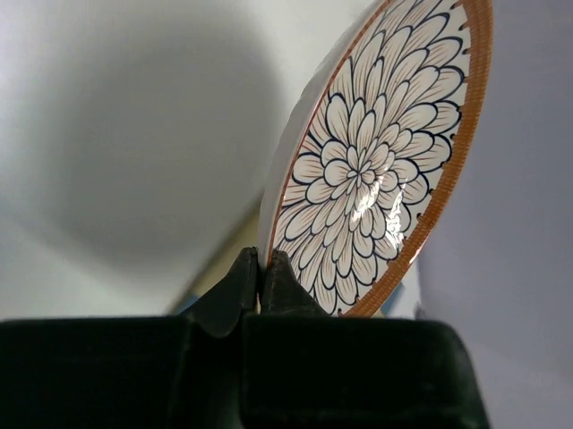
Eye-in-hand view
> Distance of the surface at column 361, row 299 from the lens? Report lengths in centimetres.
Maybe 22.9 cm.
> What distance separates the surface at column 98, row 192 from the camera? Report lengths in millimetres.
The camera is 209 mm from the surface at column 98, row 192.
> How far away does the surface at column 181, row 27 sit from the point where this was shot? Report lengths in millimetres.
About 214 mm from the camera.
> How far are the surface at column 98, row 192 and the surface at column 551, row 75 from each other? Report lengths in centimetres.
My estimate is 44.8 cm.
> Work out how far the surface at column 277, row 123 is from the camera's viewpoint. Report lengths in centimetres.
That's 30.3 cm.
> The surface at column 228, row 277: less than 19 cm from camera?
Yep
